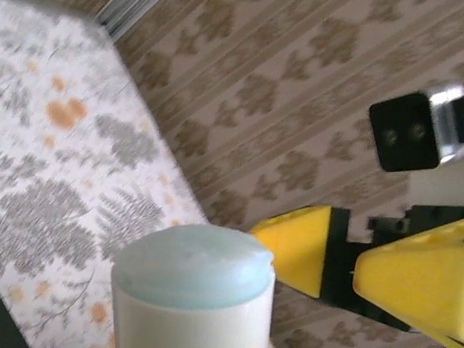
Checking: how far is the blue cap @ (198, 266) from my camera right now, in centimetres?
Approx. 5.0 centimetres.
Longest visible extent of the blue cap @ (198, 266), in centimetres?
Approx. 2.1 centimetres.
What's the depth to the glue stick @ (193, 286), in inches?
Approx. 1.9 inches.
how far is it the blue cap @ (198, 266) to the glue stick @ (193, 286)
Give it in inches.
Approx. 0.1 inches.
